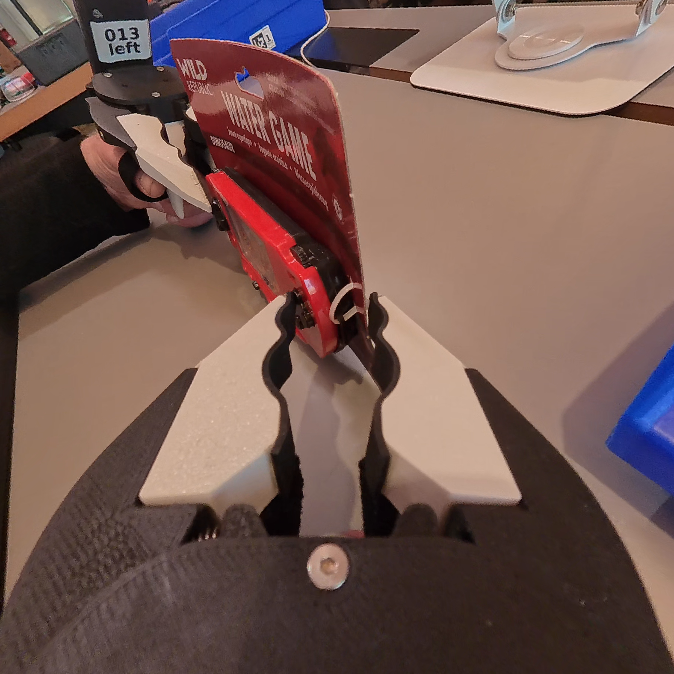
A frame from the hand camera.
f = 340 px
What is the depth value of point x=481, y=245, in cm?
22.5

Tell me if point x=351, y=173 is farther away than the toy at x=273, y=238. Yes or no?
yes

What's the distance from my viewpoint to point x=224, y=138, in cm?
18.8

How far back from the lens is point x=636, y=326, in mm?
168

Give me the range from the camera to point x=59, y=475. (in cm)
23.2

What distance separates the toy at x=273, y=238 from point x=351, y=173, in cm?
20.8

